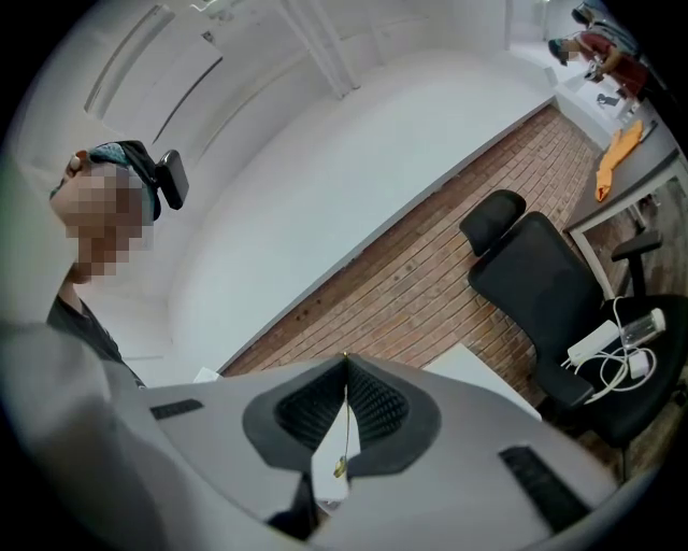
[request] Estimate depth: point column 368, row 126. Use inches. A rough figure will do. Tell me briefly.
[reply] Depth: 37 inches.
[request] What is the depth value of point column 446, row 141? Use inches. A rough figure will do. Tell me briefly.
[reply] 28 inches.
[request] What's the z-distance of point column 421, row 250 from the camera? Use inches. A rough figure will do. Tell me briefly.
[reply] Roughly 33 inches.
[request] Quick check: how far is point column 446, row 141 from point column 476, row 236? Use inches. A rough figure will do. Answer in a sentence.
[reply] The distance is about 26 inches.
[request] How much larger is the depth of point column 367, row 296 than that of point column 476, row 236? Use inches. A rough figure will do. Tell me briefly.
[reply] Just about 13 inches.
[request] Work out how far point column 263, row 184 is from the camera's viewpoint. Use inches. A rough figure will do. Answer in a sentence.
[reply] It's roughly 49 inches from the lens.
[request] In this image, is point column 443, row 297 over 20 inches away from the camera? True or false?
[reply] true
